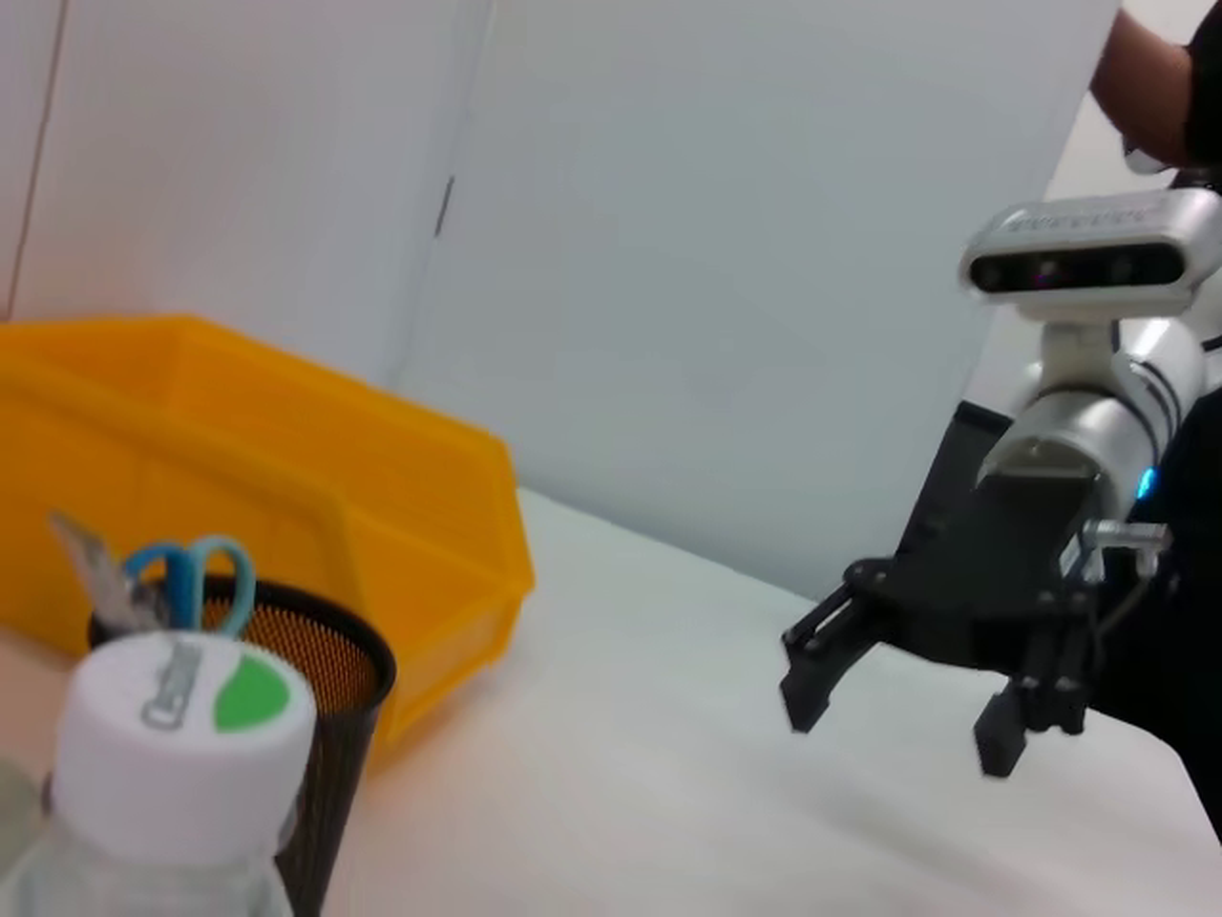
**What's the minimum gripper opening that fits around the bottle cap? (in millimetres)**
30 mm

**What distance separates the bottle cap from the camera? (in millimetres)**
143 mm

